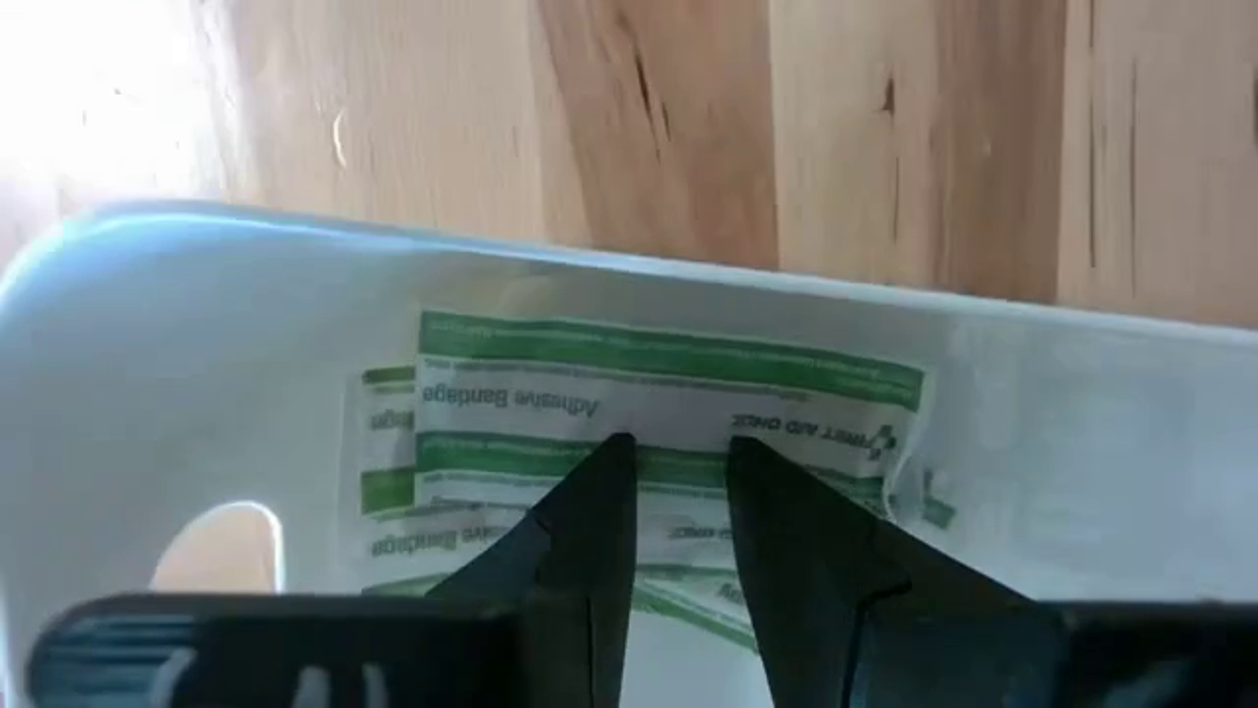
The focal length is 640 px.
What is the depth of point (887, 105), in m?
0.104
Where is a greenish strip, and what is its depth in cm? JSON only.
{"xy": [386, 484], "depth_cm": 12.6}
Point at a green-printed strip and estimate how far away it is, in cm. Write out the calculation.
Pixel: (457, 335)
Edge pixels: (422, 328), (920, 385)
Span in pixels = sqrt((920 - 422)^2 + (385 - 328)^2) = 501 px
True span ≈ 8.8 cm
Depth = focal length * true span / span in pixels = 640 * 8.8 / 501 = 11.2 cm
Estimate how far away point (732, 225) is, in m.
0.115
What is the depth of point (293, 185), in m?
0.140
